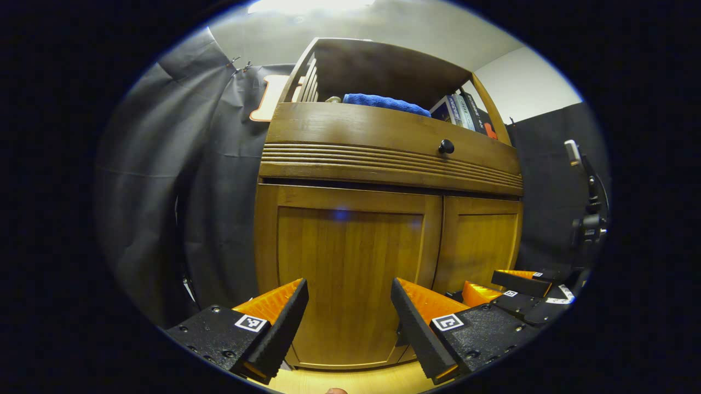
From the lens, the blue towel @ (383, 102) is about 28.7 cm away.
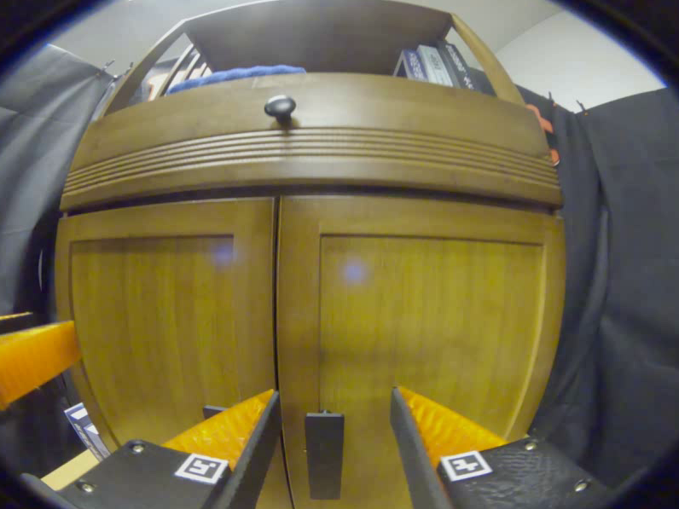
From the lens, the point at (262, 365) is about 18.9 cm away.
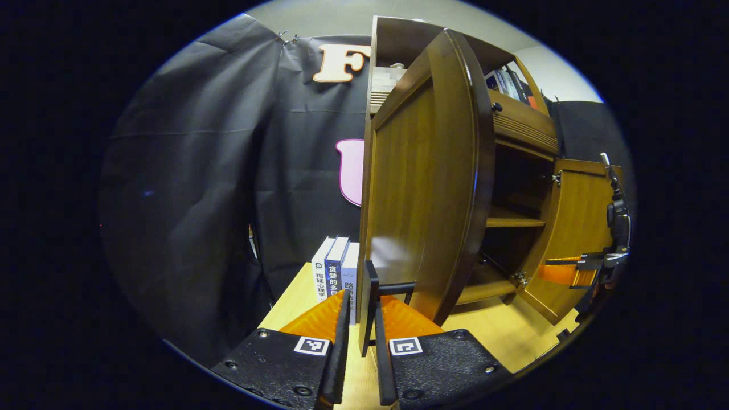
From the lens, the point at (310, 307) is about 48.8 cm away.
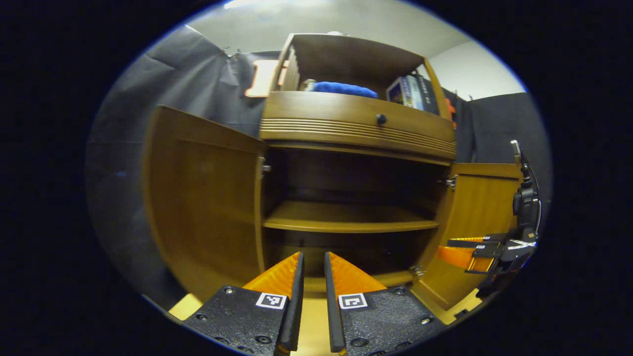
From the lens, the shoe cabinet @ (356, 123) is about 34.2 cm away.
